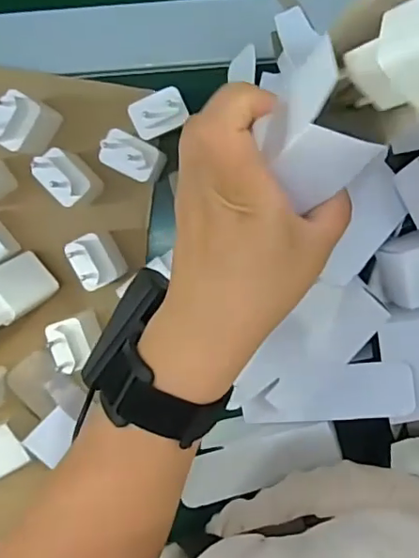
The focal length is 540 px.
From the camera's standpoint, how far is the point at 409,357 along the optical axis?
1.277ft

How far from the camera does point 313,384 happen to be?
0.399m

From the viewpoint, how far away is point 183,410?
0.250 m

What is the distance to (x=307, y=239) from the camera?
0.810ft

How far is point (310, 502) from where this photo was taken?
1.203 ft

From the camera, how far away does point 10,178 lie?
1.513 ft

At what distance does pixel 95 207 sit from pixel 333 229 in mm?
251

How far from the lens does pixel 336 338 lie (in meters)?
0.386

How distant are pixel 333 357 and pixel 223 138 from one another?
231 millimetres

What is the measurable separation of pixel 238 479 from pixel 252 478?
0.039ft

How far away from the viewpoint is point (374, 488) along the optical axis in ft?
1.237

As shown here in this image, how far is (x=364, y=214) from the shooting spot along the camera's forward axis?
0.387 meters

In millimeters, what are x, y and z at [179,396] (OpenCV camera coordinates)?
(-12, 53, 248)

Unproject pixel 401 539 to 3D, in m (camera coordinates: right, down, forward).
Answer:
(0.095, 0.127, 0.256)

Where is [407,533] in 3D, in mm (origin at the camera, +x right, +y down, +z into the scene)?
(100, 127, 263)

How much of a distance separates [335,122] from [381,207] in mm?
172

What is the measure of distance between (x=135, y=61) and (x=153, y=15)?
6.5 centimetres
